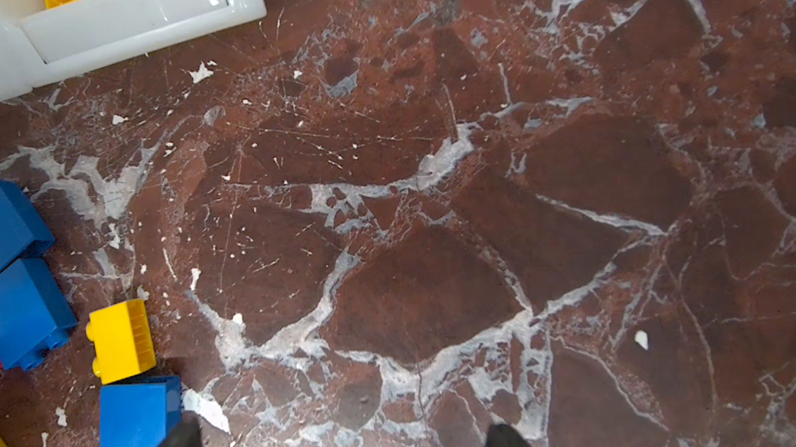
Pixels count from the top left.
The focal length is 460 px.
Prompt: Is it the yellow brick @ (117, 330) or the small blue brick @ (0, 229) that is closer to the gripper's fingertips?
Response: The yellow brick.

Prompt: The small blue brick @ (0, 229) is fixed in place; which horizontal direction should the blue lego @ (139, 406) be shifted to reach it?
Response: Left.

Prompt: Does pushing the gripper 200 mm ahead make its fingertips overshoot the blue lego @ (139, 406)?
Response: Yes.

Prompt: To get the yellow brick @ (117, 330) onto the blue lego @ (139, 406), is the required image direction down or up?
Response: Down.

